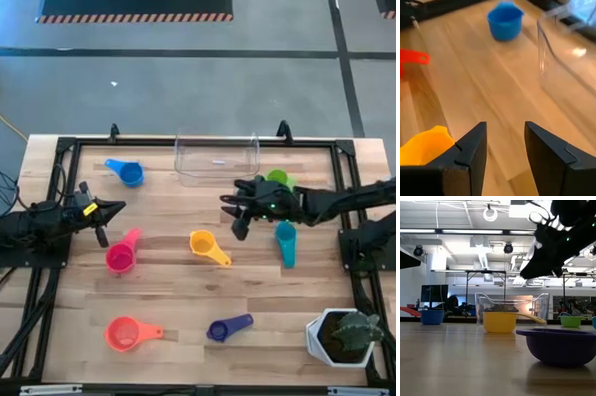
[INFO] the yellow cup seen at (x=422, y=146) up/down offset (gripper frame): 7.8 cm down.
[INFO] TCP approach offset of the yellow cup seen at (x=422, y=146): 8.9 cm.
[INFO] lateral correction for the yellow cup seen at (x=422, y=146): Left.
